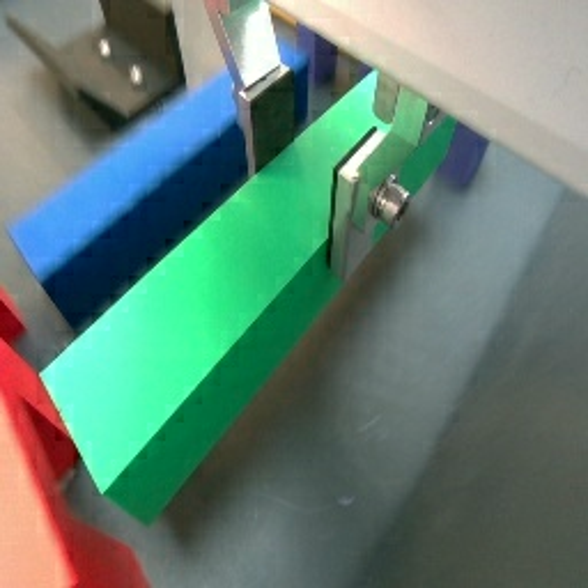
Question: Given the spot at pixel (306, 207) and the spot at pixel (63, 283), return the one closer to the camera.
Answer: The nearer one is the spot at pixel (306, 207).

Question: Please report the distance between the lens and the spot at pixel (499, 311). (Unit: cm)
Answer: Somewhere near 20.0 cm.

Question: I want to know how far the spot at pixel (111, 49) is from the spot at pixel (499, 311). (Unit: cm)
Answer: Around 35.1 cm.

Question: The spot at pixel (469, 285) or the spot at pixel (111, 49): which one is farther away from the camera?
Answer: It's the spot at pixel (111, 49).

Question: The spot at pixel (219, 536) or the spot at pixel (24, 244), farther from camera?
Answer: The spot at pixel (24, 244) is farther.

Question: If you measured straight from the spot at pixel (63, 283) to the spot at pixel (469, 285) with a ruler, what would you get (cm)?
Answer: Looks like 22.1 cm.

